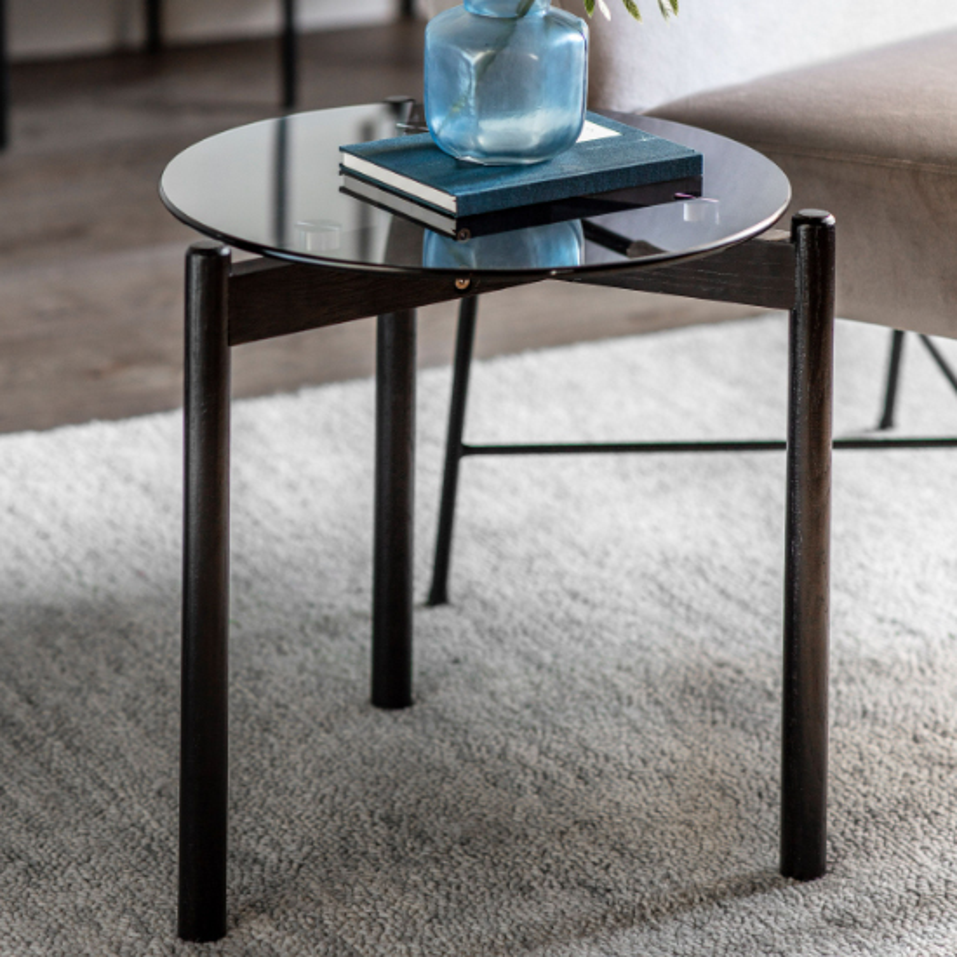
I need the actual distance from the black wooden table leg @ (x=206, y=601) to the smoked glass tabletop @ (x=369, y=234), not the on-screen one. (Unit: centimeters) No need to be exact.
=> 27cm
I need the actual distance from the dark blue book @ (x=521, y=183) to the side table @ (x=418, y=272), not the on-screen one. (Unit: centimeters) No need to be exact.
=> 14cm
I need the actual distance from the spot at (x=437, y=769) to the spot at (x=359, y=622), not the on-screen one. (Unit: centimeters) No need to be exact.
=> 28cm
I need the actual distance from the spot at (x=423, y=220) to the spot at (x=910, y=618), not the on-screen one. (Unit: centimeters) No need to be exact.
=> 74cm
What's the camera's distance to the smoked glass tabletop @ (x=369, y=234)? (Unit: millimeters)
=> 1534mm
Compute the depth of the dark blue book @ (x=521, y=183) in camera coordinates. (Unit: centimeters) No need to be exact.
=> 158cm
